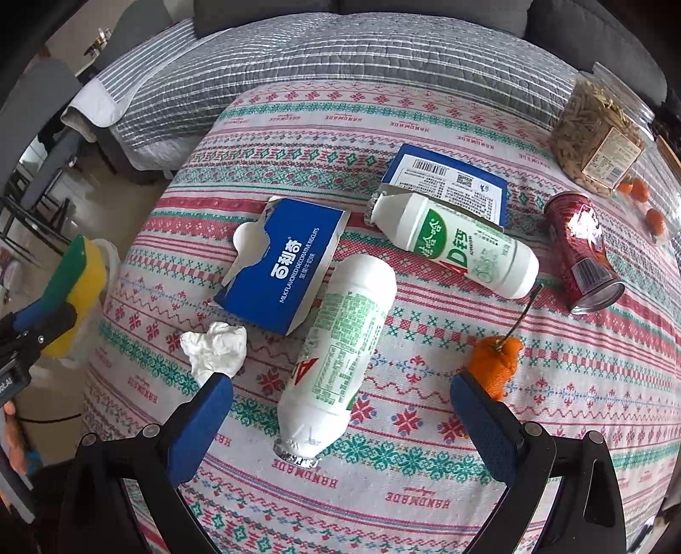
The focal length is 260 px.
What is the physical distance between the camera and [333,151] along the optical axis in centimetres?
21.6

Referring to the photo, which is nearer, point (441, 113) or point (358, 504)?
point (358, 504)

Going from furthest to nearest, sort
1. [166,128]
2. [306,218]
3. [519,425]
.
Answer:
[166,128], [306,218], [519,425]

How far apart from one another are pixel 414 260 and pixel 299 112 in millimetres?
226

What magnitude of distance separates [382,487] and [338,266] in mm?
131

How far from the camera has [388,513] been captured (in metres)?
0.115

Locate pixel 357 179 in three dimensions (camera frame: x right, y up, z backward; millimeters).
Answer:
(12, 98, -200)

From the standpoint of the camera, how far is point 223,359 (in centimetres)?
14.3

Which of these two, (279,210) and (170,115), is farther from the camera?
(170,115)

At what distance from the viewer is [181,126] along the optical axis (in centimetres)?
40.6

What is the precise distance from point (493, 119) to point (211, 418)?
368mm

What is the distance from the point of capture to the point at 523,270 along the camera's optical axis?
0.415 ft

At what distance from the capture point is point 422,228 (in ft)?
0.470

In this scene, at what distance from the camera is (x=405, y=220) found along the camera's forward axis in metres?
0.145

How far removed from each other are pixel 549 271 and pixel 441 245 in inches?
3.96

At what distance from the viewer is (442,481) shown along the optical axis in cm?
11.9

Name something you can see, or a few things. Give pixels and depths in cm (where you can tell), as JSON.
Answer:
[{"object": "red can", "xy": [583, 252]}, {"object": "white bottle", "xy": [340, 341], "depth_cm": 12.2}, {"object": "flat blue box", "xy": [447, 179], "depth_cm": 15.9}, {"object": "patterned tablecloth", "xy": [383, 489], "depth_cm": 12.2}, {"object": "torn blue biscuit box", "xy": [289, 264], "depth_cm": 15.6}, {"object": "sponge", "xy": [81, 277]}]

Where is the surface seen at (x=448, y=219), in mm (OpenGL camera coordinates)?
(62, 46, -139)
